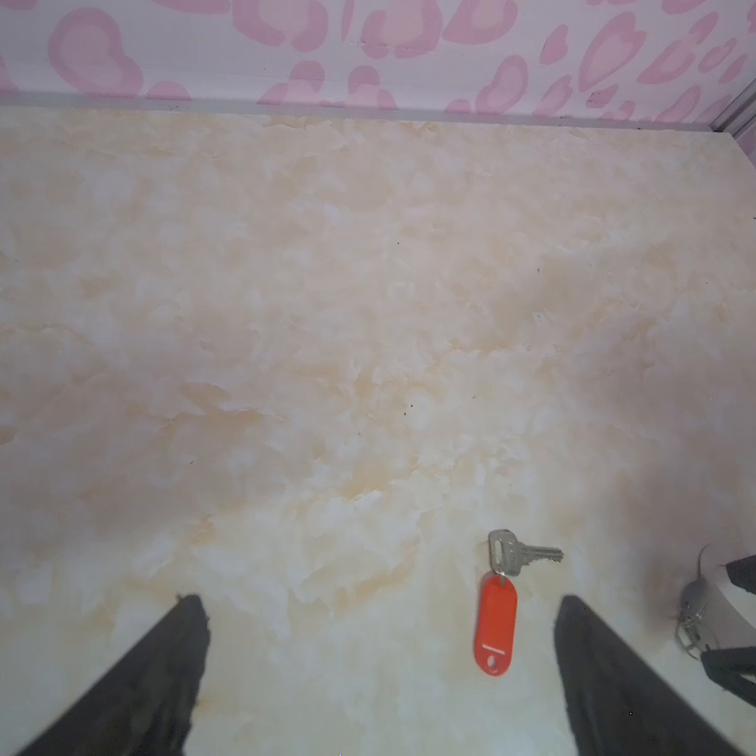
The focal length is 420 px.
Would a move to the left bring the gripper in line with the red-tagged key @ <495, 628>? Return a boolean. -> False
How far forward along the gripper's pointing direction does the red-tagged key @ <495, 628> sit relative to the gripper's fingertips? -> Still 9.6 cm.
